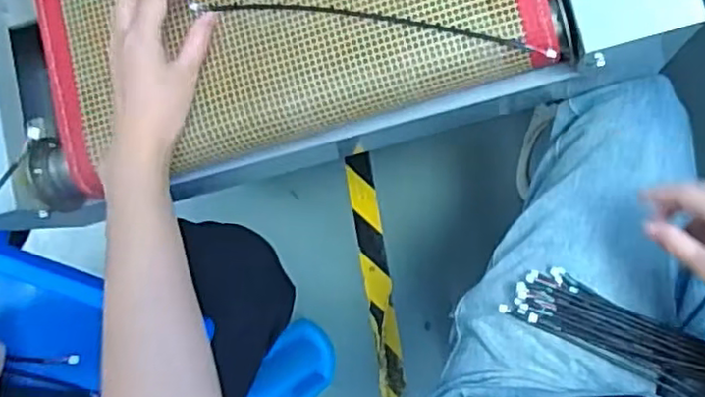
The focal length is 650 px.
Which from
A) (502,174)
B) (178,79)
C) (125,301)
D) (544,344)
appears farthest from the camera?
(502,174)

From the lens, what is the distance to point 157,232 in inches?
17.12

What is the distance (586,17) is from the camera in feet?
1.40

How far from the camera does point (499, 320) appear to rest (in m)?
0.54

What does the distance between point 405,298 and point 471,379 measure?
1.733 ft

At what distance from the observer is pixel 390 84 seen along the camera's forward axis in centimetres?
49.1

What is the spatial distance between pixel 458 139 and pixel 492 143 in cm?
5.8

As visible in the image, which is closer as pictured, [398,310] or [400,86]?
[400,86]

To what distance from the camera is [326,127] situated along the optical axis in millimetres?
516

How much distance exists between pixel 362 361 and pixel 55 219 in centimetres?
72.7

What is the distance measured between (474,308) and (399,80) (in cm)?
21.5

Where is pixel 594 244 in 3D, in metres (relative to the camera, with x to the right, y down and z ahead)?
(0.199, 0.038, 0.517)

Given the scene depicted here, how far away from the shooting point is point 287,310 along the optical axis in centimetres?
66.4

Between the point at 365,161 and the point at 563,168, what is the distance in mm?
534

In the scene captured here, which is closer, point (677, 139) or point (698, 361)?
point (698, 361)

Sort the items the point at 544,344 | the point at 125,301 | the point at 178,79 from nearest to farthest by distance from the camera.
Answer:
the point at 125,301 < the point at 178,79 < the point at 544,344

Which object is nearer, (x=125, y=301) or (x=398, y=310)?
(x=125, y=301)

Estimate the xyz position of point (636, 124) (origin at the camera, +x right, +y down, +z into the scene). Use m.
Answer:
(0.248, -0.064, 0.538)

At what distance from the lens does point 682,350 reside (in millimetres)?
473

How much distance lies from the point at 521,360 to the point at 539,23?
10.36 inches

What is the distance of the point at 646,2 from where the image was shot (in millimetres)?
412

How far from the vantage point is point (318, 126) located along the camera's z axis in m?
0.52

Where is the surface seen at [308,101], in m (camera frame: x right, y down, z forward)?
(-0.033, -0.076, 0.509)
